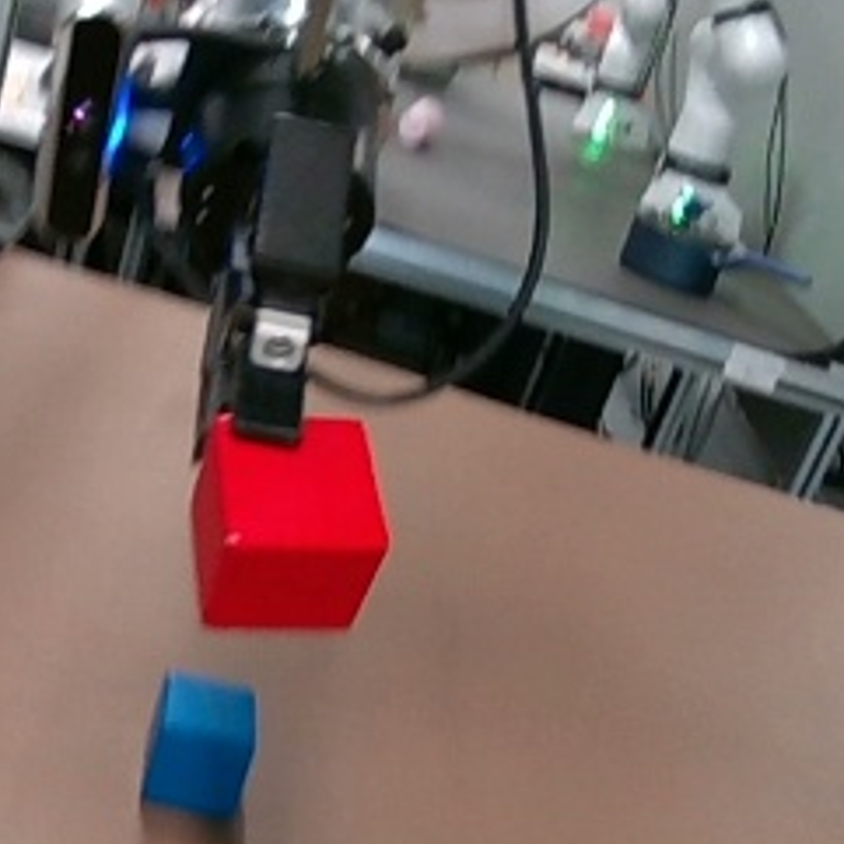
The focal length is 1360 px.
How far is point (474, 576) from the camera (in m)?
1.062
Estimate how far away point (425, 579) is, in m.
1.032
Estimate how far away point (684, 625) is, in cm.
108.8
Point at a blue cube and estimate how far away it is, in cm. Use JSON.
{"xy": [201, 744], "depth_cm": 69.3}
